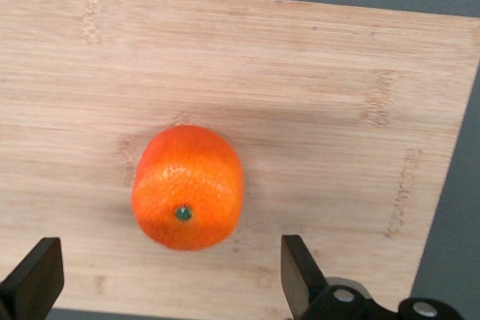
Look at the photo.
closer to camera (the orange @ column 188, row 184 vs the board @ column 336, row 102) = the orange
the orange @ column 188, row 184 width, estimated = 5.9 centimetres
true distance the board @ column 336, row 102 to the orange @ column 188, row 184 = 11.0 centimetres
